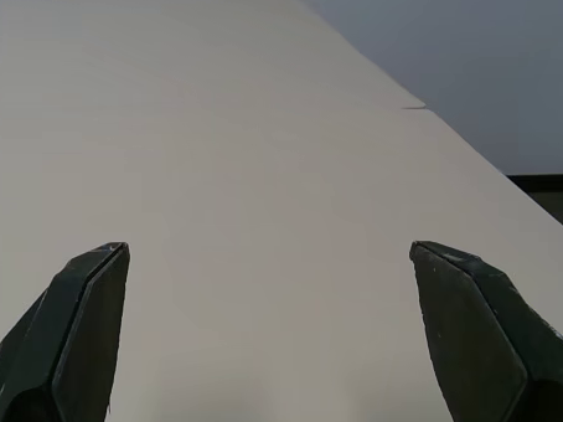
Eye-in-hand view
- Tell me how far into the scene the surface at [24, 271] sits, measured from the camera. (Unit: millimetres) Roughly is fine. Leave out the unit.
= 233
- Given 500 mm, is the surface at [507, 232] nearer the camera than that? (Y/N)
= Y
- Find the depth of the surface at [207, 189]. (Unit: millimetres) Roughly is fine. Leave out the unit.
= 318
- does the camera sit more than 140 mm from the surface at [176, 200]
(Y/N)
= Y
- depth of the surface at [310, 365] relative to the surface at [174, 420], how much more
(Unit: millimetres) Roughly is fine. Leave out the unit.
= 29
